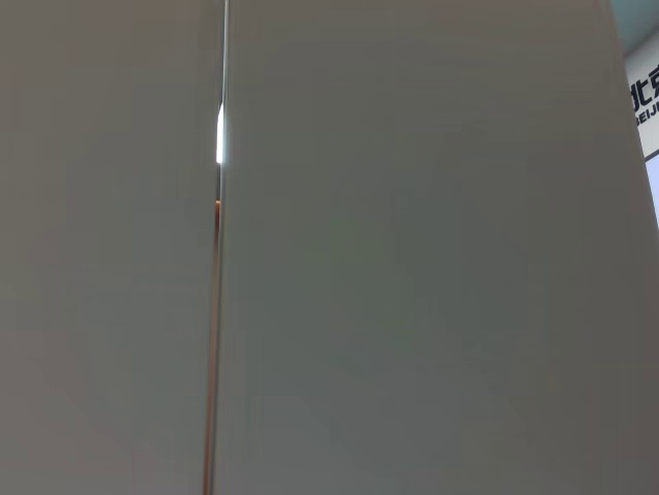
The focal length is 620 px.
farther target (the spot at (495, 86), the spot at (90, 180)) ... spot at (495, 86)
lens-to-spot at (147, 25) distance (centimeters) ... 50.1
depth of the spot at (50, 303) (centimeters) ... 42.4
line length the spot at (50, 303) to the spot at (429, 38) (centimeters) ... 39.5
